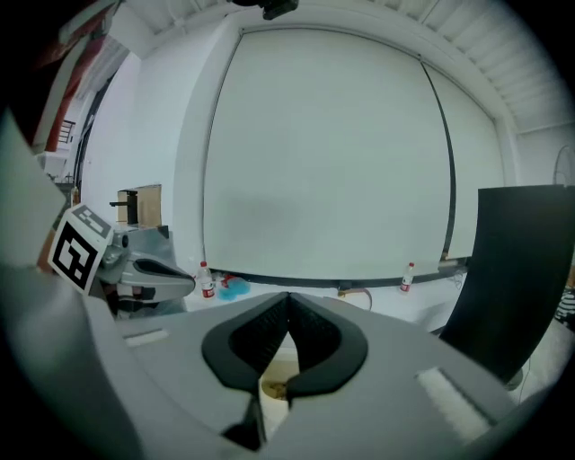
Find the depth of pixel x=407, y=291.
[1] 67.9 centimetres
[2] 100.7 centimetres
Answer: 1
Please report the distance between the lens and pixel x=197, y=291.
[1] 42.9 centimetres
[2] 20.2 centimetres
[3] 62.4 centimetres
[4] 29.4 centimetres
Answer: 3
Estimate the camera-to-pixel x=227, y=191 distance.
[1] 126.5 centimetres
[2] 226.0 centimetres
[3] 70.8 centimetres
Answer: 3
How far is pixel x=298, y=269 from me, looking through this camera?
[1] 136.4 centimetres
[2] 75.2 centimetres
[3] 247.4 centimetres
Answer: 2
